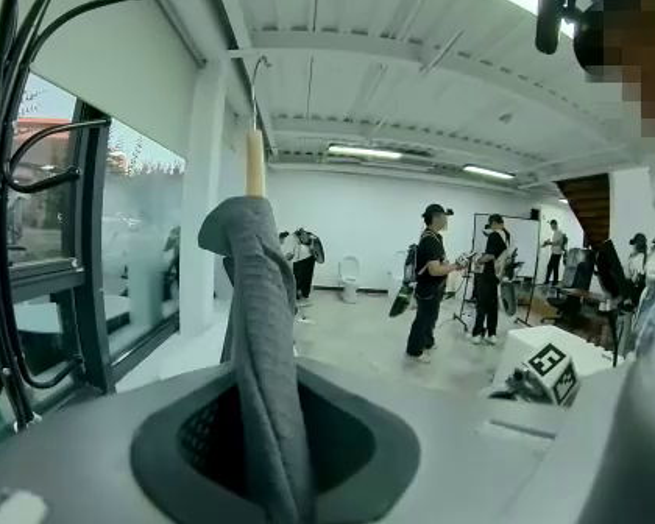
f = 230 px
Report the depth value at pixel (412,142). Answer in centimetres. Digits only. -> 324.6
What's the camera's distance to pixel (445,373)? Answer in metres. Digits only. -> 2.207
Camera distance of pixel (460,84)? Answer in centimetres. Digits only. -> 198.9
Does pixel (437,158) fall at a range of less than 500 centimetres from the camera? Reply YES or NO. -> YES
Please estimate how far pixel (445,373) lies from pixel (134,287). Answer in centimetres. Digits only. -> 271.0
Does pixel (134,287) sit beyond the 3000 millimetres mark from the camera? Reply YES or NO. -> NO
